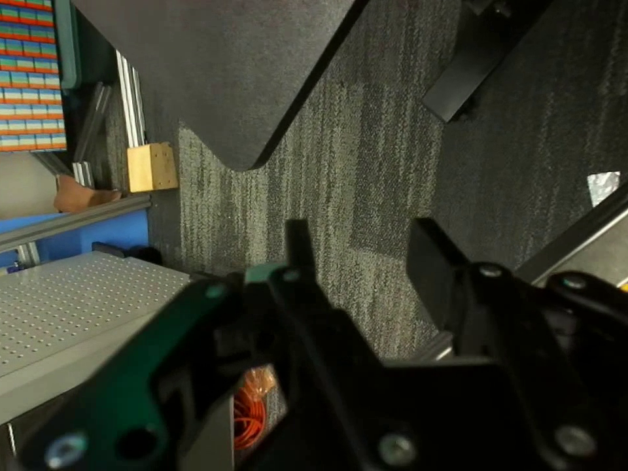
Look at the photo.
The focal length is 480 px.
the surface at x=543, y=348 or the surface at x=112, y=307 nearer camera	surface at x=543, y=348
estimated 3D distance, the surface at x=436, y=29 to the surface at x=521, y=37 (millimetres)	173
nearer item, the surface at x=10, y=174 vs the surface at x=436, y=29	surface at x=436, y=29
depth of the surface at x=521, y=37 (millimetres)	839
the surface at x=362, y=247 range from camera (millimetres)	1147
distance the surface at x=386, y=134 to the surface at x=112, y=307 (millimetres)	834
